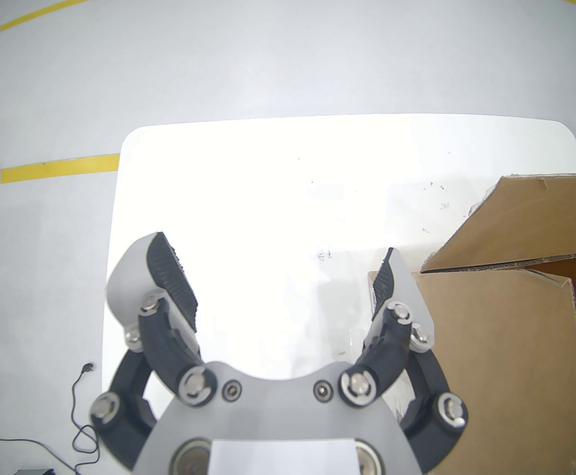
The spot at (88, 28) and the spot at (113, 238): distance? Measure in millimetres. 811mm
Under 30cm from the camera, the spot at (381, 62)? No
